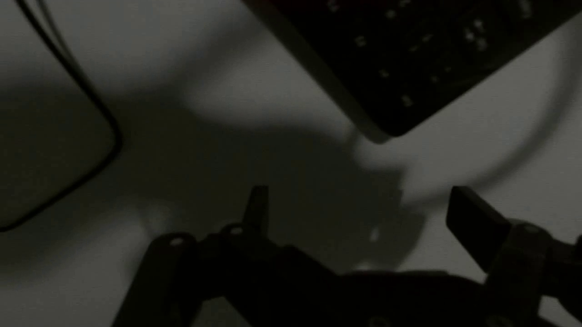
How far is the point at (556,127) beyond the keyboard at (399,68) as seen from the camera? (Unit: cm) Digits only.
3.7
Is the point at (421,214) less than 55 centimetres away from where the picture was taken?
Yes
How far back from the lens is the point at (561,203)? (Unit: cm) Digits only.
23.2
